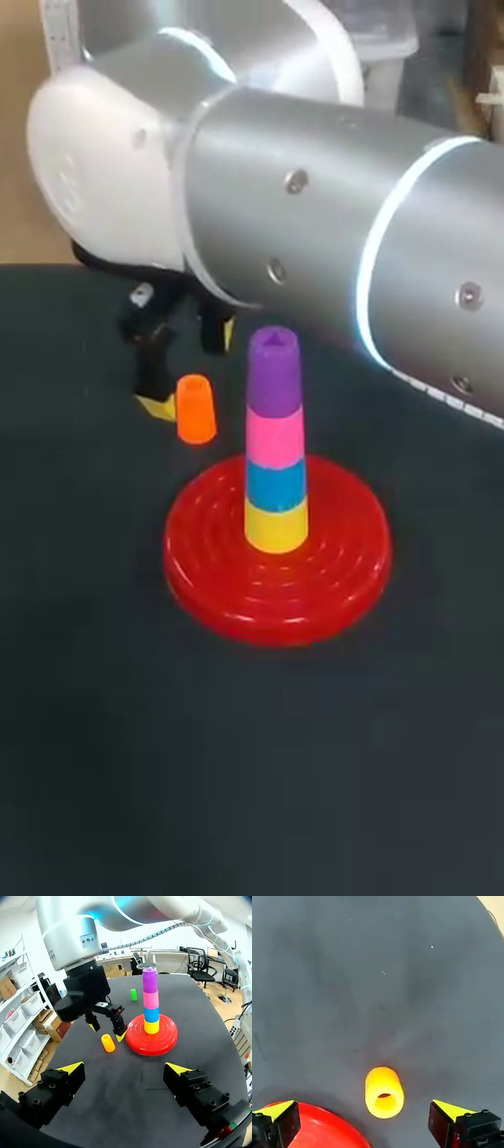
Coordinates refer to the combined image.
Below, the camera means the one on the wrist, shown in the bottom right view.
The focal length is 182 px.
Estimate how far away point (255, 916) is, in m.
0.165
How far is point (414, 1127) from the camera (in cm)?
17.0
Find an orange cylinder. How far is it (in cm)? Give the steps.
Position in the image: (385, 1090)
Opposite edges: (365, 1093), (403, 1093)
Span in pixels = 403 − 365 = 38 px
True span ≈ 2.7 cm
Distance from the camera = focal length × true span ÷ span in pixels = 182 × 2.7 ÷ 38 = 12.9 cm
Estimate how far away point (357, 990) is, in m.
0.166
